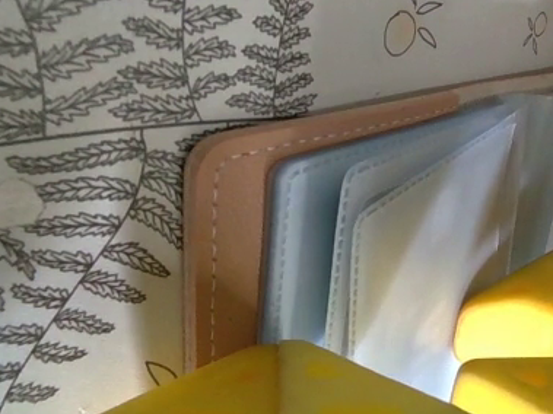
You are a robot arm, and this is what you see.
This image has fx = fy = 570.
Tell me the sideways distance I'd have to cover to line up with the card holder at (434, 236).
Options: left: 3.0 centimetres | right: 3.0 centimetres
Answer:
right: 3.0 centimetres
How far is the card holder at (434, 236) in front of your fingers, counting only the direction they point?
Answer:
2.4 centimetres.
